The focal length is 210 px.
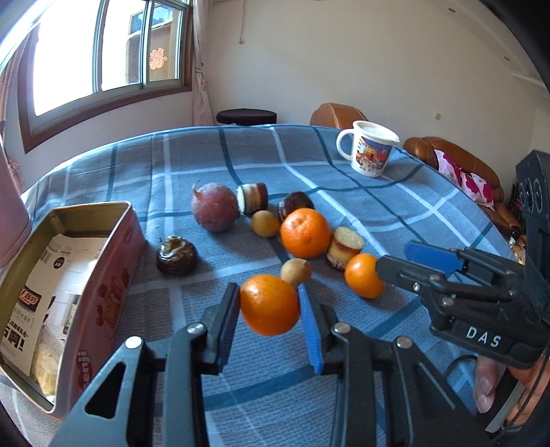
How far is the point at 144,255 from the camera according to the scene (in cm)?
18.5

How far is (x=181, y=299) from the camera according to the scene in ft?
0.507

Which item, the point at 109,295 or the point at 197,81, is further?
the point at 197,81

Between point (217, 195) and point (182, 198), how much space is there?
0.096m

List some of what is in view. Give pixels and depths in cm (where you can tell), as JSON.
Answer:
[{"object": "purple passion fruit", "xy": [214, 206], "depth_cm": 19.2}, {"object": "dark water chestnut", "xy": [176, 255]}, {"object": "open pink tin", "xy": [90, 206], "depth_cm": 16.5}, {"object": "bigger orange", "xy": [303, 232], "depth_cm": 18.2}]

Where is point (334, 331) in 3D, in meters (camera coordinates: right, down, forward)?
(0.026, 0.039, 0.076)

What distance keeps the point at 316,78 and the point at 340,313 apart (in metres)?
2.496

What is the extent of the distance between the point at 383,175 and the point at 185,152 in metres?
0.403

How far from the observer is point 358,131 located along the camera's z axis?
0.344 meters

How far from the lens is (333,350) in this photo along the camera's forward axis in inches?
2.77

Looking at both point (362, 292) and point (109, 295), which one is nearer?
point (109, 295)

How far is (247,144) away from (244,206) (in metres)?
0.186

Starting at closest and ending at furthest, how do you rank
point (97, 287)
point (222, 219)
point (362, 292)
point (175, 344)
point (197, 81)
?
point (175, 344) < point (97, 287) < point (362, 292) < point (222, 219) < point (197, 81)

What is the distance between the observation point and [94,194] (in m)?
0.248

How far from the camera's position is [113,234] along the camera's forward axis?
136 mm

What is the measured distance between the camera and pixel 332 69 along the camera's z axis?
1715 millimetres

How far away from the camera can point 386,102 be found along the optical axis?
1.822 metres

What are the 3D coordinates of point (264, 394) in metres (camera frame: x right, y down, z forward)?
(-0.003, 0.101, 0.105)
